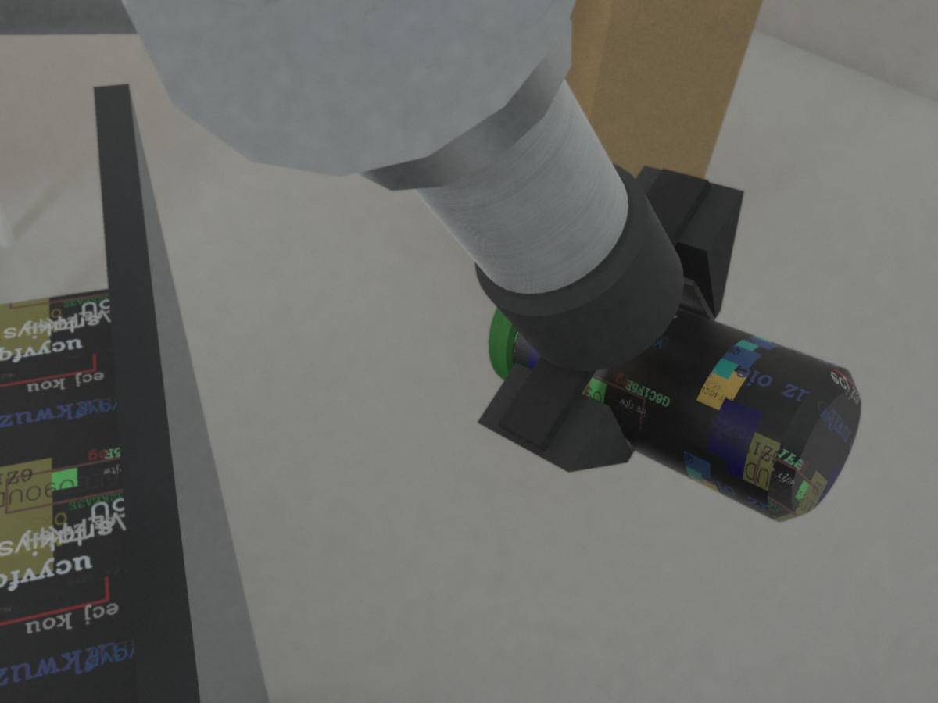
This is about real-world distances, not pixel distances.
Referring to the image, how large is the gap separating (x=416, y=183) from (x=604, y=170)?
0.066 metres

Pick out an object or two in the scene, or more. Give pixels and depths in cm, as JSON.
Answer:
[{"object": "jar", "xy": [724, 410], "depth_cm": 33.8}]

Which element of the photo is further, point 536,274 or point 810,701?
point 810,701

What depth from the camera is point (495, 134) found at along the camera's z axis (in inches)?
8.79

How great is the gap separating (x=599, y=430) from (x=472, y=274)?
4.985ft

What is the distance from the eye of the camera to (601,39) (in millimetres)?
1462

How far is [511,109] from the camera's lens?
221mm

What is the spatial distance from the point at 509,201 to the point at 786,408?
0.139m

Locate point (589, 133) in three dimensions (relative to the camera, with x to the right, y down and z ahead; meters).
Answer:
(0.035, -0.062, 0.265)

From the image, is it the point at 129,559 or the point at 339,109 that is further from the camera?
the point at 129,559

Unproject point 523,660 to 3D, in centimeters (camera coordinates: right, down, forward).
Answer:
(7.7, 43.9, 131.5)

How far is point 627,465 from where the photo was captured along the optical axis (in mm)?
1555

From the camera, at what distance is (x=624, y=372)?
366 mm

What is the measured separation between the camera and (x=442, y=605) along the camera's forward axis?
1.362m

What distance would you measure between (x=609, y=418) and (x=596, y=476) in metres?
1.229

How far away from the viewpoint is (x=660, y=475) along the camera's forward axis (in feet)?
5.072

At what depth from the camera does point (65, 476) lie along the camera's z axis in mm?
543

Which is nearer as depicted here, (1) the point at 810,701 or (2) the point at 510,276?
(2) the point at 510,276
